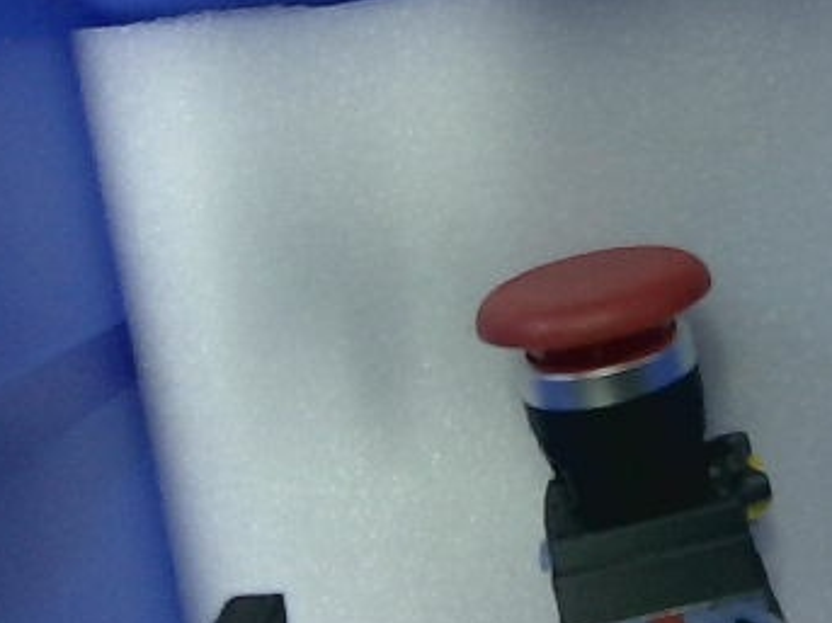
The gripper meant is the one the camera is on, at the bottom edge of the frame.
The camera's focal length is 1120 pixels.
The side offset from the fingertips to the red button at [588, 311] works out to 0.8 cm left.
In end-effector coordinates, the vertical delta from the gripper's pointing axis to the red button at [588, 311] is 4.2 cm up.
